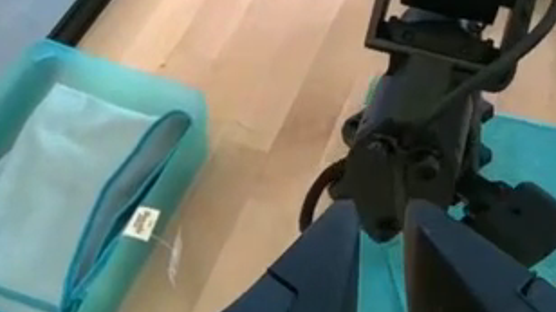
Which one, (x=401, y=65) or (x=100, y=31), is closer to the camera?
(x=401, y=65)

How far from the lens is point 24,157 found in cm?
53.8

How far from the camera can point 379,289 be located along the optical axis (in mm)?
475

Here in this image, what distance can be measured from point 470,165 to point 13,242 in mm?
376

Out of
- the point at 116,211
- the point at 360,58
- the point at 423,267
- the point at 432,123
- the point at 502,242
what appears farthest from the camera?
the point at 360,58

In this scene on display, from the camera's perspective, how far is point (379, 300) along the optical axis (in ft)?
1.543

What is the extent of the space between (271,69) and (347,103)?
87 millimetres

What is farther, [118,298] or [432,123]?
[118,298]

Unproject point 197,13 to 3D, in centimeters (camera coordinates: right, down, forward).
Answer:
(-8.6, -15.6, 64.0)

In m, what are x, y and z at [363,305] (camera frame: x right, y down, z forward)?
(0.070, 0.120, 0.469)

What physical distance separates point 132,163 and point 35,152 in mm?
115

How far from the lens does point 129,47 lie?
0.622 meters

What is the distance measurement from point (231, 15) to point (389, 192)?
1.269 feet

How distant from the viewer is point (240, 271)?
495mm

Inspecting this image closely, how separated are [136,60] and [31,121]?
0.395 ft

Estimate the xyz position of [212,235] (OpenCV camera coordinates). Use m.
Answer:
(-0.055, 0.068, 0.513)

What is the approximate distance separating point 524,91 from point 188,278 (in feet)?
1.191

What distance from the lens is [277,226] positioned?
51.1 cm

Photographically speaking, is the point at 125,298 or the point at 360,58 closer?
the point at 125,298

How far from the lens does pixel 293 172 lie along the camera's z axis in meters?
0.536

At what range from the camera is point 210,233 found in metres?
0.514

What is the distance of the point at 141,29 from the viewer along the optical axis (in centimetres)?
63.3

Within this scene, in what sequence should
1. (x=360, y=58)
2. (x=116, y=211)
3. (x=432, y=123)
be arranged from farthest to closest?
(x=360, y=58) > (x=116, y=211) > (x=432, y=123)
